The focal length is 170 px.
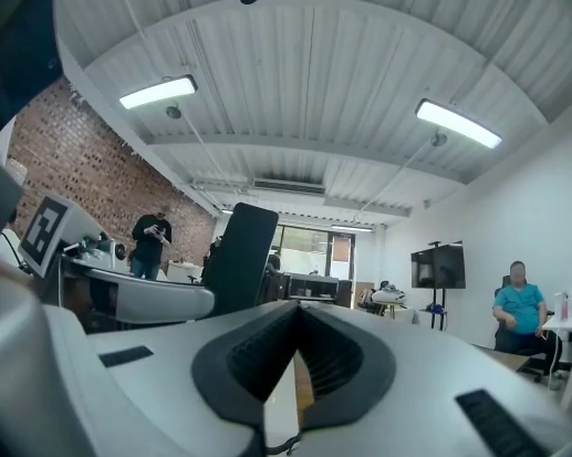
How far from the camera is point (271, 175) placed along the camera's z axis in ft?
10.871

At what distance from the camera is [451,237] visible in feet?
7.553

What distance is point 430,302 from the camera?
245.9cm

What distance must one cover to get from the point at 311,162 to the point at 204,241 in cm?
398.7

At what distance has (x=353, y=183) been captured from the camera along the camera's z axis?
309.6 cm

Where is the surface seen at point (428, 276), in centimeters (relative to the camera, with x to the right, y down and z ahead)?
(272.2, 95.4, 253.5)

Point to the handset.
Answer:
[239, 253]

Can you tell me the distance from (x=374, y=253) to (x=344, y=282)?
2.421 meters

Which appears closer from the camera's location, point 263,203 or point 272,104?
point 272,104

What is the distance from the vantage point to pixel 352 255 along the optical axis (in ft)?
14.332

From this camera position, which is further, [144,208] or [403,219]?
[403,219]

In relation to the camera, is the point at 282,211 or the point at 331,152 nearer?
the point at 331,152

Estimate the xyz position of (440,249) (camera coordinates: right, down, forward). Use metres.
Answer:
(2.850, 0.425, 2.375)

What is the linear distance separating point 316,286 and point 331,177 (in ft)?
6.573

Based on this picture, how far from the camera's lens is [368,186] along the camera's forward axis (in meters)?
3.121

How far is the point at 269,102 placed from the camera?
68.77 inches

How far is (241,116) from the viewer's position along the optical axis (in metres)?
2.002

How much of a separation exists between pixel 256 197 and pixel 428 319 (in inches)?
174.60
